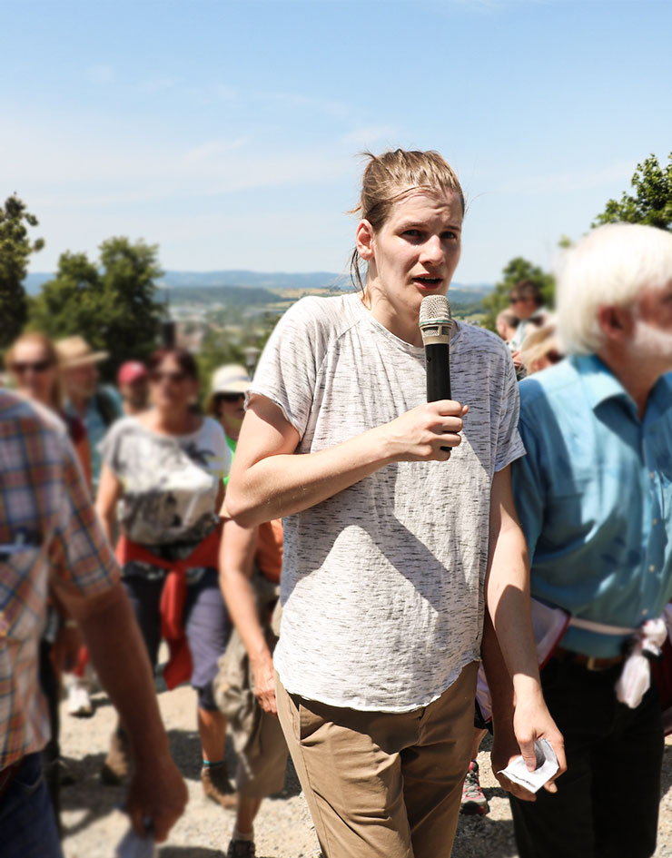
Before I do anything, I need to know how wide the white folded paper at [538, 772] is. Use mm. about 59 millimeters
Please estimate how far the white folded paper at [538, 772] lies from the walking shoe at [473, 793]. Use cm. about 134.0 centimeters
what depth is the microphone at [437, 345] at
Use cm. about 197.5 centimeters
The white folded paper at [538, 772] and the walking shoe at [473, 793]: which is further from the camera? the walking shoe
